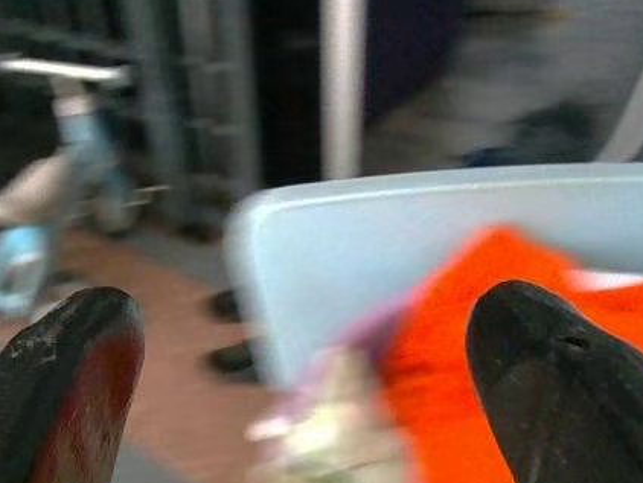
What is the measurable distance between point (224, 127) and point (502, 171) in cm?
83.8

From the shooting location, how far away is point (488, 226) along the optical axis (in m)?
0.456

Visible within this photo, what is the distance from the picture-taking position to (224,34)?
43.38 inches

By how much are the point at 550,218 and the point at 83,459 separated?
0.435 meters

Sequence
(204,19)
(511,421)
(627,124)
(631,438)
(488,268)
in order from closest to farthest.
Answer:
(631,438), (511,421), (488,268), (627,124), (204,19)

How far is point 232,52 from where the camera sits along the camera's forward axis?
1.102m

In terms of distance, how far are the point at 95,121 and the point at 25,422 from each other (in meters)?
1.256

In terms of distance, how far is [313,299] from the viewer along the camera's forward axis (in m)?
0.461

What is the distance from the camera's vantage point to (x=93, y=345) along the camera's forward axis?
0.245 feet

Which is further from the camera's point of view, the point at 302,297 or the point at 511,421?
the point at 302,297

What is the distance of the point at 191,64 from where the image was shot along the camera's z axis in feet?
3.915

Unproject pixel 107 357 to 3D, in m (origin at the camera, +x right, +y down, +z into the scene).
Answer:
(-0.029, 0.016, 0.081)

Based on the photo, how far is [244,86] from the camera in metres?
1.120

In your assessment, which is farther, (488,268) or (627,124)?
(627,124)

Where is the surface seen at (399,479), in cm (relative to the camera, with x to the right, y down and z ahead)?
(4.1, 12.4, 31.7)

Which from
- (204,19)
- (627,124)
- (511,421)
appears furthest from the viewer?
(204,19)

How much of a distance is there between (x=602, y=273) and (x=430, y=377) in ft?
0.600

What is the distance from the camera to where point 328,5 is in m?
1.108

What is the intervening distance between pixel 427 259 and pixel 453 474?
0.183 metres

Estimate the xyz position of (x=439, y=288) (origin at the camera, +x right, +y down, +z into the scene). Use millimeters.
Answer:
(79, 33, 420)

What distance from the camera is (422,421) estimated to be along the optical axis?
13.43 inches

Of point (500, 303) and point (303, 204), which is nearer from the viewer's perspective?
point (500, 303)

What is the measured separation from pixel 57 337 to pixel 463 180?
408mm
